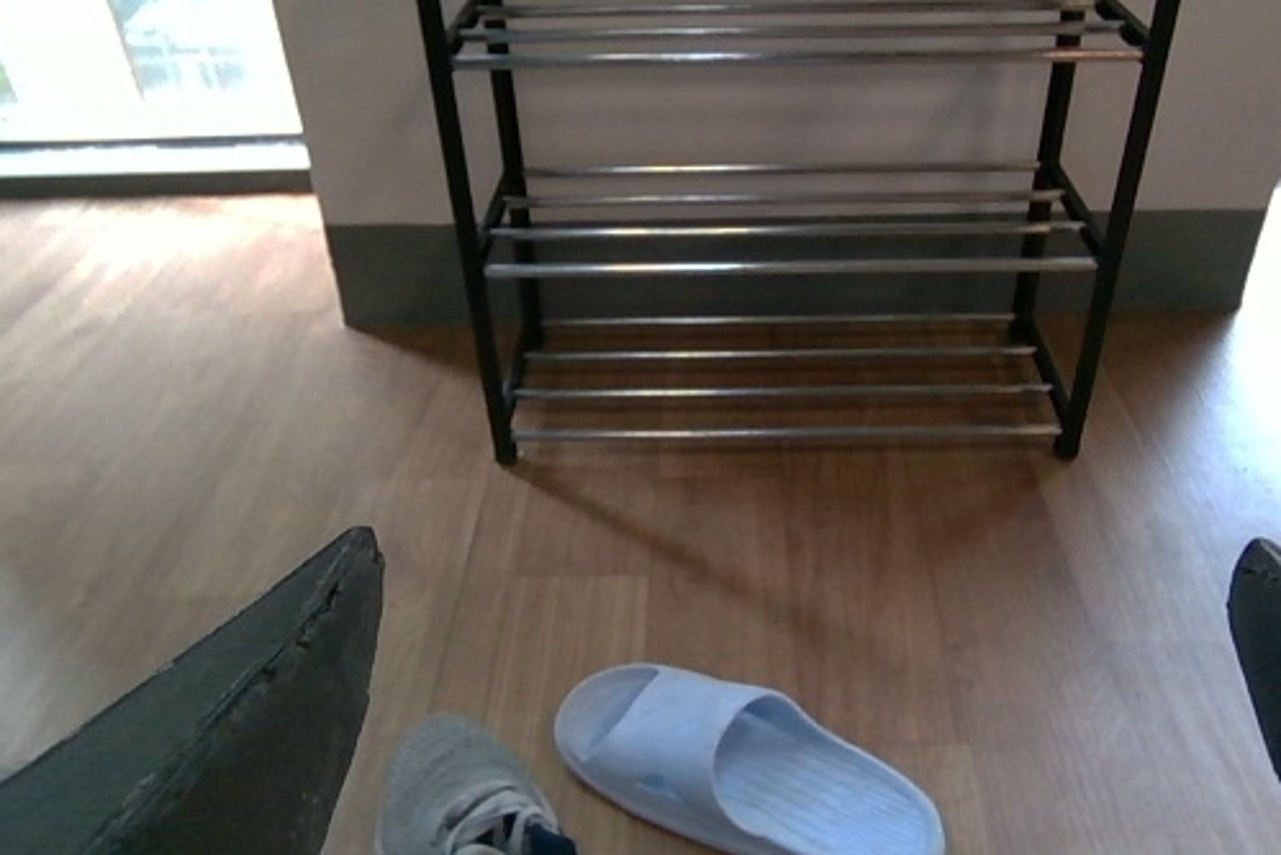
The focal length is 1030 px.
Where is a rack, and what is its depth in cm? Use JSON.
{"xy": [948, 368], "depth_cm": 100.7}
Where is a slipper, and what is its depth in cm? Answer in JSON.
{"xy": [720, 761], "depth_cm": 60.8}
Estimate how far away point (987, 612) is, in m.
0.749
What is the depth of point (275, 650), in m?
0.079
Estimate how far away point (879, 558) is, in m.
0.794
